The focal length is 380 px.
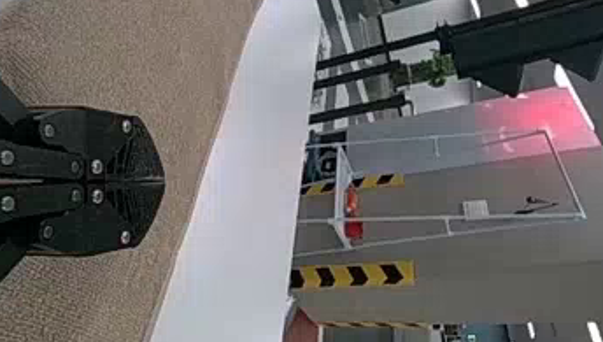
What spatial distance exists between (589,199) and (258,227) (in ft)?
6.926

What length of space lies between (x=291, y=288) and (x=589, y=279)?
1537 millimetres

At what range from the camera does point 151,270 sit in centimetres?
24.3

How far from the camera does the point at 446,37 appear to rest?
6.507 feet

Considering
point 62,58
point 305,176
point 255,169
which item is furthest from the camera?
point 305,176

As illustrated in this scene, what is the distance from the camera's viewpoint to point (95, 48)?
0.737 ft

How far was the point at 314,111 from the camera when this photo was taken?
3701mm

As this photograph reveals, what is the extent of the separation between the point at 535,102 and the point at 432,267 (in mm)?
1324

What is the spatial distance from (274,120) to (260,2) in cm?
15.4

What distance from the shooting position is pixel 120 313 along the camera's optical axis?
215 millimetres

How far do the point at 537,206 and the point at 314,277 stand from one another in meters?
1.254

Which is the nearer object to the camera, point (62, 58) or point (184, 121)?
point (62, 58)

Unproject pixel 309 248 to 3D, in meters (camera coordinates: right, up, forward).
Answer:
(0.046, -0.472, 2.320)

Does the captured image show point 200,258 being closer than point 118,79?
No

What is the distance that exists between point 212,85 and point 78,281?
0.690 feet

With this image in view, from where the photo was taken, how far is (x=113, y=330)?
20.9 cm

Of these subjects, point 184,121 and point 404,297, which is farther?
point 404,297

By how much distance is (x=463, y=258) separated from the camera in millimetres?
1966

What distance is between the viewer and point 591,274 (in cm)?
183.5

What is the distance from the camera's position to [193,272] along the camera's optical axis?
0.301 m

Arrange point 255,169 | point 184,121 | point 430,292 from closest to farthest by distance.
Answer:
point 184,121, point 255,169, point 430,292

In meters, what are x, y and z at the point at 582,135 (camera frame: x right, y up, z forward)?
(1.621, 0.202, 2.224)

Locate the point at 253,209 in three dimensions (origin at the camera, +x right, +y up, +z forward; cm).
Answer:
(-5.3, -4.2, 41.2)
